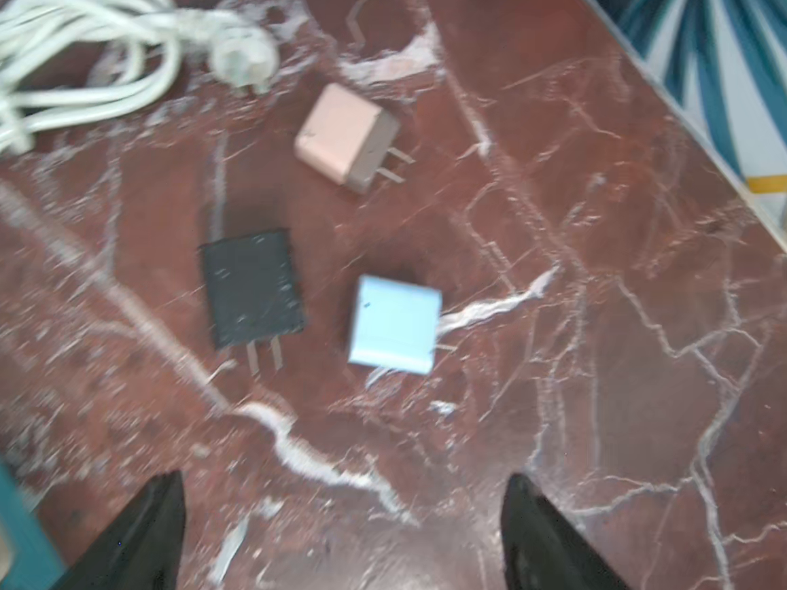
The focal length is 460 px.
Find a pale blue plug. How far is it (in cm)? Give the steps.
Pixel: (392, 325)
Opposite edges: (353, 318), (439, 332)
Size in the image = √((439 − 353)² + (332 − 318)²) = 87 px
Real size ≈ 4.5 cm
Depth = focal length × real size ÷ size in the image = 460 × 4.5 ÷ 87 = 23.8 cm
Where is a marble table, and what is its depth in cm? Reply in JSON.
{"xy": [613, 472], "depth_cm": 25.9}
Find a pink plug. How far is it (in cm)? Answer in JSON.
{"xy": [344, 139], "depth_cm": 24.8}
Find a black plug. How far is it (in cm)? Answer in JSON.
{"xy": [253, 298], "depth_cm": 23.2}
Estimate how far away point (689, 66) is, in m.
0.33
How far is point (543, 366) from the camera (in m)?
0.27
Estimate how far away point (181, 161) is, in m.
0.27
